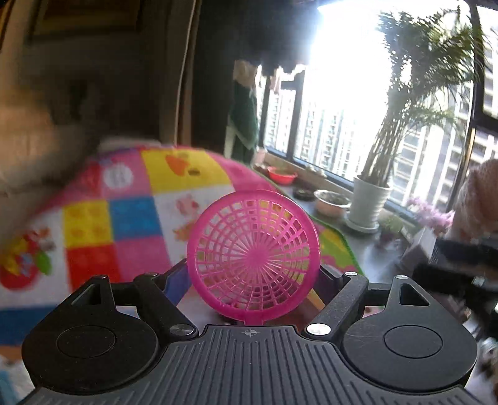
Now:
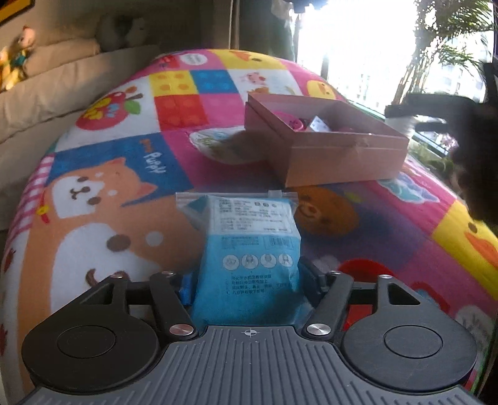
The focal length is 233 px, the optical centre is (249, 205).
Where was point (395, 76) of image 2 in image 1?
[366, 140]
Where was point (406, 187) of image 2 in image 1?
hidden
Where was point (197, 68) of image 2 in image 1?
[119, 195]
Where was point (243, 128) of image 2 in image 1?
hidden
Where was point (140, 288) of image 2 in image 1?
on the gripper
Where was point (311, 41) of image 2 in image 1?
[280, 103]
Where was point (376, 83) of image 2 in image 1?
[345, 148]
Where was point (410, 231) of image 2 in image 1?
out of view
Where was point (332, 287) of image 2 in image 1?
on the gripper
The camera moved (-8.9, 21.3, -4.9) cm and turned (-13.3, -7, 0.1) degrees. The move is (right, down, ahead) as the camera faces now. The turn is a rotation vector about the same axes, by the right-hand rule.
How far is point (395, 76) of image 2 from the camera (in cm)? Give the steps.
In image 1: (366, 140)
Lens distortion: too large to triangulate
Depth ≈ 168.6 cm
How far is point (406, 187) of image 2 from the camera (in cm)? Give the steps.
In image 1: hidden, so can't triangulate
Depth ≈ 28.7 cm
